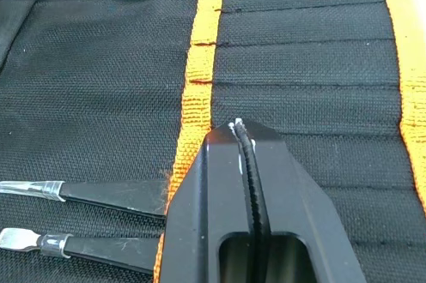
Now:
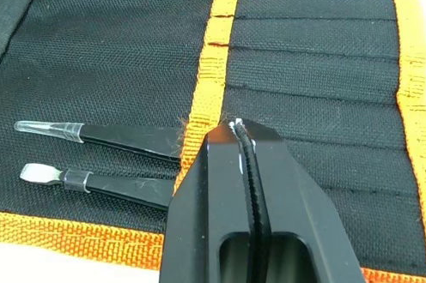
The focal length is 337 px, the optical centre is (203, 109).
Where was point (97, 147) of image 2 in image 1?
[79, 207]
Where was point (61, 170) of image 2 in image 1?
[40, 234]
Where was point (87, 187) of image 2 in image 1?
[65, 252]
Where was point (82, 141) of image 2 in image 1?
[63, 200]
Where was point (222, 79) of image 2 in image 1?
[208, 122]
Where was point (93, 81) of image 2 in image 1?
[72, 132]
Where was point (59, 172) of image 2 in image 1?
[37, 236]
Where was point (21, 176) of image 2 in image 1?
out of view
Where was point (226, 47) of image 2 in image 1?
[209, 85]
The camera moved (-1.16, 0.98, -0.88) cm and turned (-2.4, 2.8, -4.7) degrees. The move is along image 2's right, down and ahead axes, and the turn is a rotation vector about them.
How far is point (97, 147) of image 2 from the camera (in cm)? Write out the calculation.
In image 1: (79, 207)
Lens distortion: small
Corrected for the turn = (79, 207) rotated by (2.4, -2.8, 4.7) degrees = (54, 182)
Shift in x = 54 − 97 = -43 px
Pixels from centre = 54 − 203 = -149 px
Depth = (focal length × move right − pixels from centre × move ahead) ÷ shift = (337 × (-1.16) − (-149) × (-0.88)) ÷ (-43) = (-390.92 − 131.12) ÷ (-43) = -522.04 ÷ (-43) = 12.1 cm
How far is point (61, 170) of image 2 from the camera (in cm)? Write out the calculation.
In image 1: (40, 234)
Lens distortion: small
Corrected for the turn = (40, 234) rotated by (2.4, -2.8, 4.7) degrees = (12, 207)
Shift in x = 12 − 61 = -49 px
Pixels from centre = 12 − 203 = -191 px
Depth = (focal length × move right − pixels from centre × move ahead) ÷ shift = (337 × (-1.16) − (-191) × (-0.88)) ÷ (-49) = (-390.92 − 168.08) ÷ (-49) = -559 ÷ (-49) = 11.4 cm
